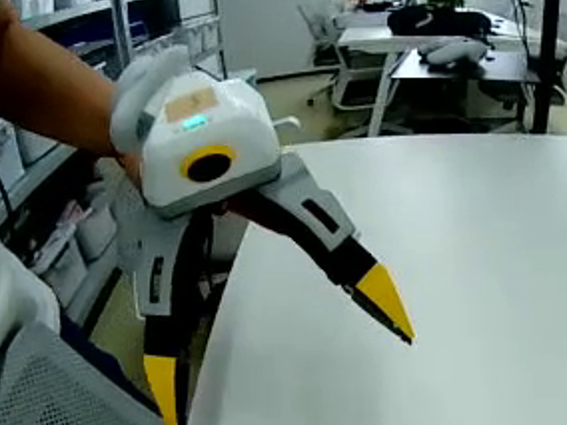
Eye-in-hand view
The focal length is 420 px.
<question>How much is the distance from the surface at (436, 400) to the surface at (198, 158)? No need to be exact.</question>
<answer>From the surface at (436, 400) to the surface at (198, 158) it is 242 mm.</answer>
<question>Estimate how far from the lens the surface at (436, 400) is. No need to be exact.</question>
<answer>The camera sees the surface at (436, 400) at a depth of 281 mm.</answer>
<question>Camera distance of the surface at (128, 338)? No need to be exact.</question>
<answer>The camera sees the surface at (128, 338) at a depth of 1592 mm.</answer>
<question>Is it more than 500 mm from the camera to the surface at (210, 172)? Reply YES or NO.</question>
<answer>NO</answer>
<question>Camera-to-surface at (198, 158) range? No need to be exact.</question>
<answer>The depth at the surface at (198, 158) is 203 mm.</answer>
